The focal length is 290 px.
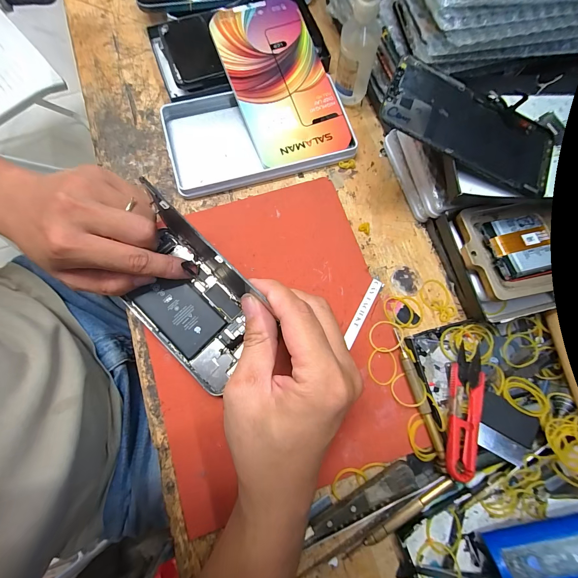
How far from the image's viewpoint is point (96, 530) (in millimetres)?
354

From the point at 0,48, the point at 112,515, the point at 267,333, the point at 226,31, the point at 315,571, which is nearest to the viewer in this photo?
the point at 267,333

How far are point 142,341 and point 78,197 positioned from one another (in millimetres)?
121

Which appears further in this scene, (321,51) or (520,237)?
(321,51)

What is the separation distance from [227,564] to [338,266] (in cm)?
22.0

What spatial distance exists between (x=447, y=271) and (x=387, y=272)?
5.6cm

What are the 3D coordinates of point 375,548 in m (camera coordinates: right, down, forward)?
(0.066, 0.196, 0.215)

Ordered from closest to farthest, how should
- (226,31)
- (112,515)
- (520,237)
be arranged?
(520,237) → (226,31) → (112,515)

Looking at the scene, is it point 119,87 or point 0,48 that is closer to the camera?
point 119,87

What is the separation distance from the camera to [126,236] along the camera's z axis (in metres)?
0.207

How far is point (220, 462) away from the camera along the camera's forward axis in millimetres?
221

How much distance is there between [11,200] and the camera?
0.685 feet

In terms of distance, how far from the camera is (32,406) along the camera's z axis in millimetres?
249

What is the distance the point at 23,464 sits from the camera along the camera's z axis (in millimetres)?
222

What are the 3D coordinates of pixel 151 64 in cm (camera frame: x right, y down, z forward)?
(-15.1, -24.6, 31.2)

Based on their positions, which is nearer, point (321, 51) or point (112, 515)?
point (321, 51)

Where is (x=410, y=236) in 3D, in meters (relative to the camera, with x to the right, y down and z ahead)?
(0.117, -0.051, 0.276)

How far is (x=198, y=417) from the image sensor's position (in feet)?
0.750

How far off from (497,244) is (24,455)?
0.417 metres

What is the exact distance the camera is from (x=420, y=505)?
0.215m

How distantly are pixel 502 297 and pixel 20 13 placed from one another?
1905 mm

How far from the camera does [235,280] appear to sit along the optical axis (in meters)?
0.240

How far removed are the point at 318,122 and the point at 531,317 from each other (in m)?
0.267
